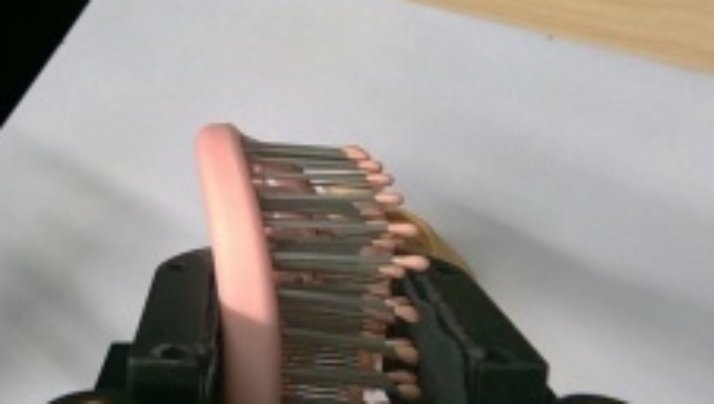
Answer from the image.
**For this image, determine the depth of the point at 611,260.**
The distance from the camera to the point at 611,260 comes out to 0.379 metres.

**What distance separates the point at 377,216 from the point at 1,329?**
The 3D distance between the point at 377,216 and the point at 1,329 comes to 0.477 metres.

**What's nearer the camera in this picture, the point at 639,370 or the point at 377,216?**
Looking at the point at 639,370 and the point at 377,216, what sits nearer the lens is the point at 377,216.

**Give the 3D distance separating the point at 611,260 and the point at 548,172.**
In the real scene, the point at 611,260 and the point at 548,172 are separated by 0.061 metres, point to point.

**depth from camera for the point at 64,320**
Relative to the camera, the point at 64,320 sits at a depth of 0.470 metres.

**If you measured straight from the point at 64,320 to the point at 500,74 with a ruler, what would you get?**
The segment joining the point at 64,320 and the point at 500,74 has a length of 0.340 metres.

